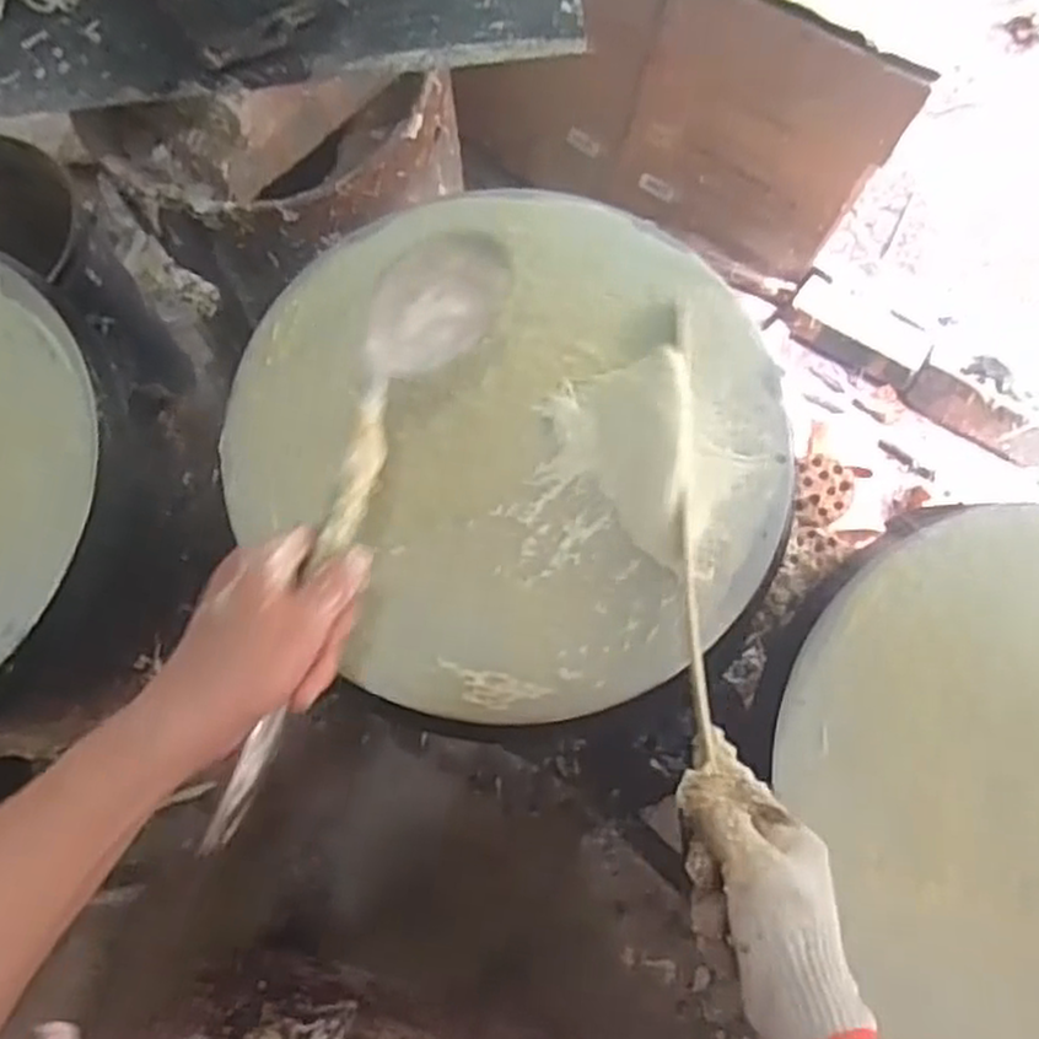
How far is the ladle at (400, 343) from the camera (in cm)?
47.1
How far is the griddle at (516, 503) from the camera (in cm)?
62.3
